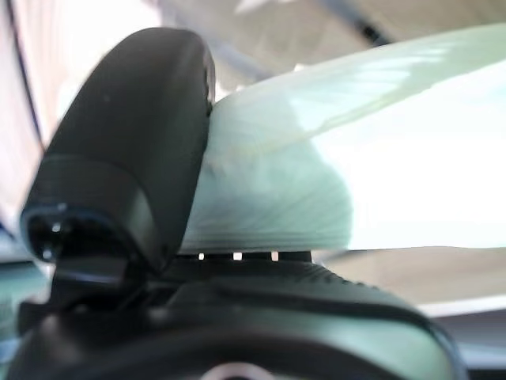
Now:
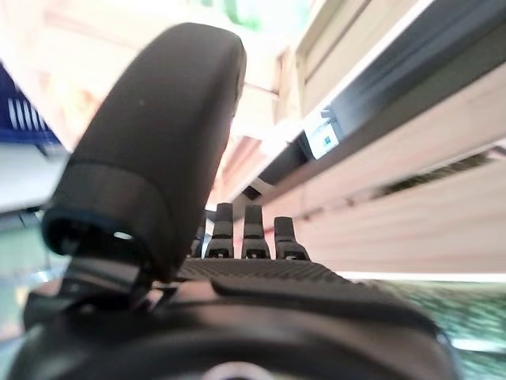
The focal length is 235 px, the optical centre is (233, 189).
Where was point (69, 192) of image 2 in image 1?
on the gripper
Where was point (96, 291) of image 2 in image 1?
on the gripper
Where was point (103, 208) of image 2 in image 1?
on the gripper
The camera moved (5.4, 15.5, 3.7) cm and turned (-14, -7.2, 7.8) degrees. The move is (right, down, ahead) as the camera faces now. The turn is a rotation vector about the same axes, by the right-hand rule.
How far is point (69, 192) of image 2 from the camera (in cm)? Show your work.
Match in image 1: it moves with the camera, so can't triangulate
Estimated depth: about 5.0 cm
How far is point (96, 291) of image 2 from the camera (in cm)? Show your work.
Match in image 1: it moves with the camera, so can't triangulate
Estimated depth: about 5.0 cm
